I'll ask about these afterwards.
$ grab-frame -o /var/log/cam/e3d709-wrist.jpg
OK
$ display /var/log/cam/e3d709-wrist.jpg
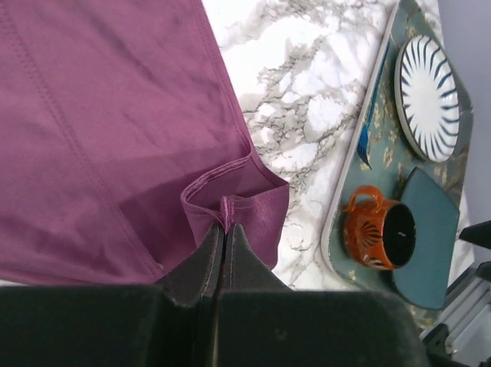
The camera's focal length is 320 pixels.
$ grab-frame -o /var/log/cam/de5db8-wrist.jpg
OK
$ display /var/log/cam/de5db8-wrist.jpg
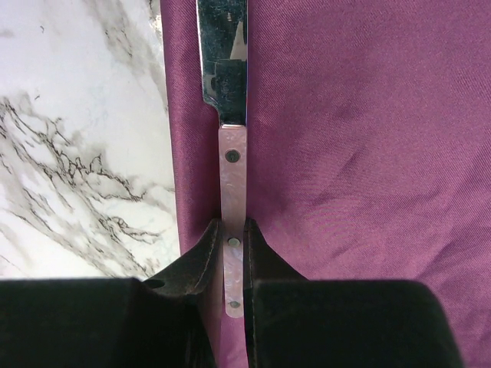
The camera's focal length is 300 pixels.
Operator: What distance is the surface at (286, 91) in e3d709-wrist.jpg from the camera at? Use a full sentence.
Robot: Measured from the camera, the surface at (286, 91) in e3d709-wrist.jpg is 0.348 m away.
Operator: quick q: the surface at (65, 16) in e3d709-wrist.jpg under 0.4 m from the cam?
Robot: Yes
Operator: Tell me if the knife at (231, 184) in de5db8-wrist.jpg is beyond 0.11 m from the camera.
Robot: Yes
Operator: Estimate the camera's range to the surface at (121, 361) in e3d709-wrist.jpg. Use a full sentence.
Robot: Seen from the camera, the surface at (121, 361) in e3d709-wrist.jpg lies at a depth of 0.029 m.
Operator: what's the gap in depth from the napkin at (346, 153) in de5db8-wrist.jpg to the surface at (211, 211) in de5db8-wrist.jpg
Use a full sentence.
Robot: The additional distance from the camera to the surface at (211, 211) in de5db8-wrist.jpg, beyond the napkin at (346, 153) in de5db8-wrist.jpg, is 0.022 m.
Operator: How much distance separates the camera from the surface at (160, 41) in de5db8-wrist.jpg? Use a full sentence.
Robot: The distance from the camera to the surface at (160, 41) in de5db8-wrist.jpg is 0.120 m.
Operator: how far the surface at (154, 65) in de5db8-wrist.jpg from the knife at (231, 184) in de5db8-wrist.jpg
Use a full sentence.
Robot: The segment joining the surface at (154, 65) in de5db8-wrist.jpg and the knife at (231, 184) in de5db8-wrist.jpg has a length of 0.059 m.
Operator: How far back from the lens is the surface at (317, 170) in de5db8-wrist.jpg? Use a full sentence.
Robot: The picture puts the surface at (317, 170) in de5db8-wrist.jpg at a depth of 0.133 m.
